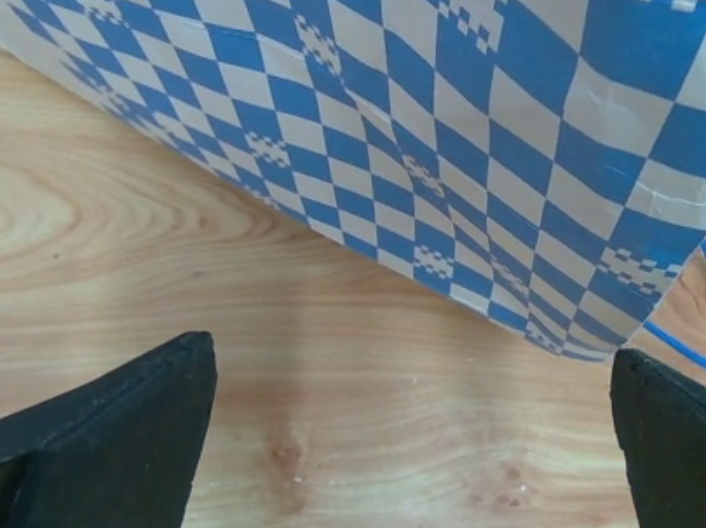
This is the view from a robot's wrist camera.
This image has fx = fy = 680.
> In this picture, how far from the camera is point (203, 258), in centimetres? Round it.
It's 26 centimetres away.
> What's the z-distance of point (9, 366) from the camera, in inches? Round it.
Looks like 9 inches.
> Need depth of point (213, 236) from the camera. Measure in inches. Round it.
Around 11 inches.
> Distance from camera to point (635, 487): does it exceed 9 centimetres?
Yes.
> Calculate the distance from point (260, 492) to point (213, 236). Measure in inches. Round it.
That's roughly 4 inches.
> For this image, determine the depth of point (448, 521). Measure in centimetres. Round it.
Somewhere near 26 centimetres.
